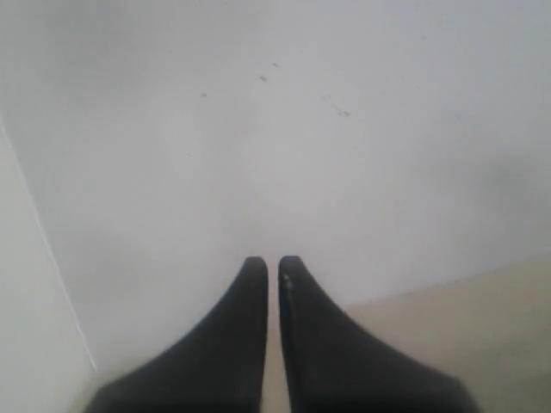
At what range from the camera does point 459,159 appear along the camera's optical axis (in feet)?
2.014

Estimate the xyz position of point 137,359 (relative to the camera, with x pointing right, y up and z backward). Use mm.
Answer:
(-220, -277, -688)

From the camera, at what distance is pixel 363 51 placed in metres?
0.566

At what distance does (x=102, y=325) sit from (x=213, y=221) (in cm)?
24.9

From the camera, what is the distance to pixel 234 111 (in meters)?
0.588

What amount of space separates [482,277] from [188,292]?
45.5cm

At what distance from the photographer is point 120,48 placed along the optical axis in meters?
0.571

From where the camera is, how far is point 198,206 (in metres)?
0.617

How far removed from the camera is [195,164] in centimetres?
60.5

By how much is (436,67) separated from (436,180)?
15.9cm

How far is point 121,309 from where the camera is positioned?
661 millimetres

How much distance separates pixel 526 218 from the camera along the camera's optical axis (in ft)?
2.102

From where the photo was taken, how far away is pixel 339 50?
565mm

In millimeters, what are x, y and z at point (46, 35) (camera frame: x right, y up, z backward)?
(-302, 202, -568)

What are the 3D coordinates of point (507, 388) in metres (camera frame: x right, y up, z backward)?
(0.236, -0.204, -0.433)

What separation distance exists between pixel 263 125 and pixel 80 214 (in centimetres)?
30.0

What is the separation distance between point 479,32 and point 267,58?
28.3 centimetres

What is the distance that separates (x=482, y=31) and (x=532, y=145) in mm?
178
